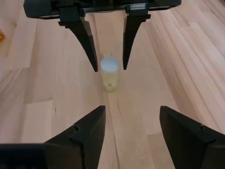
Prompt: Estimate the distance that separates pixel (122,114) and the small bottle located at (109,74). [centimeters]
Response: 6.9

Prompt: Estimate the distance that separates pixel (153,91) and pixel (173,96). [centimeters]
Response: 3.6

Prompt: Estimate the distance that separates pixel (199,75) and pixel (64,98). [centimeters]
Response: 25.7

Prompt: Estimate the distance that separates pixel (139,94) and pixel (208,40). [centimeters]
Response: 22.7

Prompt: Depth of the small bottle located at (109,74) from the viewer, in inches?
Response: 9.0

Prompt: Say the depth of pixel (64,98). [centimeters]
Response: 26.4

